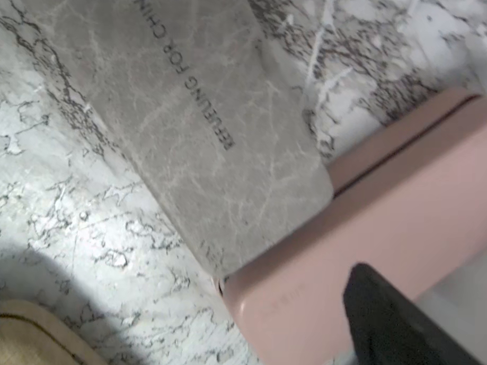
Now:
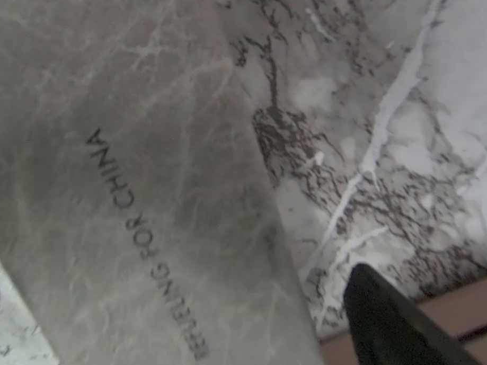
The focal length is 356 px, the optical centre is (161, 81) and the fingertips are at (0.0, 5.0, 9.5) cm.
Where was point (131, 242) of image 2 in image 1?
[168, 63]
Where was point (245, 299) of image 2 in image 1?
[250, 97]
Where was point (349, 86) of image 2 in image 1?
out of view
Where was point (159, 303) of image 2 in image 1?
[194, 107]
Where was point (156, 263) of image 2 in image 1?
[187, 76]
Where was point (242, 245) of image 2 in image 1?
[241, 54]
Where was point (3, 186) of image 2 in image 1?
[82, 33]
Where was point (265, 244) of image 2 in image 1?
[256, 52]
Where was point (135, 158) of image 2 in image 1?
[162, 1]
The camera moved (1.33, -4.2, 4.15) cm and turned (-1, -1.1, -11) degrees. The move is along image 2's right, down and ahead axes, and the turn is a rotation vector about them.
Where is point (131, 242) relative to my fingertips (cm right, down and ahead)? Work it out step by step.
In image 1: (168, 63)
Lens distortion: small
With the camera's turn undone = (168, 63) rotated by (1, 1.1, 11) degrees = (179, 59)
Shift in y = 59 - 242 = -183 px
Pixels from centre = 59 - 81 = -22 px
Depth = (focal length * move down - pixels from centre * move ahead) / shift = (356 * (-4.2) - (-22) * 4.15) / (-183) = (-1495.2 - (-91.3)) / (-183) = -1403.9 / (-183) = 7.7 cm
Right of the camera: about -0.7 cm
Down from the camera: about 3.3 cm
From the fingertips = (right, down, depth) - fingertips = (-0.7, 3.3, 7.7) - (0.0, 5.0, 9.5) = (-0.7, -1.7, -1.8) cm
Between the fingers? no
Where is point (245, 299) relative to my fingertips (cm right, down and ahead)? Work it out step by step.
In image 1: (250, 97)
Lens distortion: small
With the camera's turn undone = (250, 97) rotated by (1, 1.1, 11) degrees = (253, 108)
Shift in y = 108 - 299 = -191 px
Pixels from centre = 108 - 81 = 27 px
Depth = (focal length * move down - pixels from centre * move ahead) / shift = (356 * (-4.2) - 27 * 4.15) / (-191) = (-1495.2 - 112.05) / (-191) = -1607.25 / (-191) = 8.4 cm
Right of the camera: about 2.0 cm
Down from the camera: about 4.8 cm
From the fingertips = (right, down, depth) - fingertips = (2.0, 4.8, 8.4) - (0.0, 5.0, 9.5) = (2.0, -0.2, -1.1) cm
Between the fingers? yes
